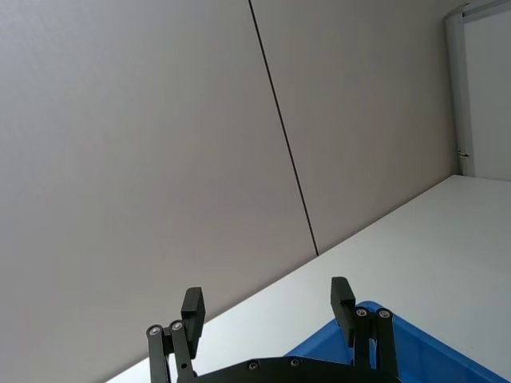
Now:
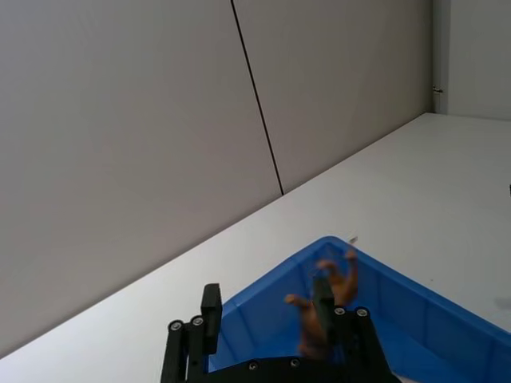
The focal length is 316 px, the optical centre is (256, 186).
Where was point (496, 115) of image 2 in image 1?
out of view
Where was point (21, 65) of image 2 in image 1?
[106, 149]
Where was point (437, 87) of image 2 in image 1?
[462, 151]
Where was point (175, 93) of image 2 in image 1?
[225, 166]
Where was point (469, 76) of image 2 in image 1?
[493, 142]
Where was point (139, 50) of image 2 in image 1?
[197, 132]
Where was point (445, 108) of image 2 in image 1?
[472, 171]
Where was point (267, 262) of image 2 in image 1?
[307, 323]
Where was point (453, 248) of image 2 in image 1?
[493, 316]
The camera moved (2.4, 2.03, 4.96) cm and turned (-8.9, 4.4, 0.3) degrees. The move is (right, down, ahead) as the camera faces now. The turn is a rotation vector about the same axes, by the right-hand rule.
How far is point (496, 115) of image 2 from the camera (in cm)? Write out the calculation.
Same point in image 1: out of view, so can't triangulate
Depth: about 61.5 cm
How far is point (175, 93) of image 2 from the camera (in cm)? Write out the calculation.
Same point in image 1: (225, 166)
Lens distortion: small
Without the rotation = (225, 166) rotated by (8.9, -4.4, -0.3) degrees = (199, 116)
Parallax in x = 199 - 175 = 24 px
Pixels from centre = 199 - 256 = -57 px
Depth = (focal length * move right - pixels from centre * move ahead) / parallax = (316 * 2.4 - (-57) * 4.96) / 24 = (758.4 - (-282.72)) / 24 = 1041.12 / 24 = 43.4 cm
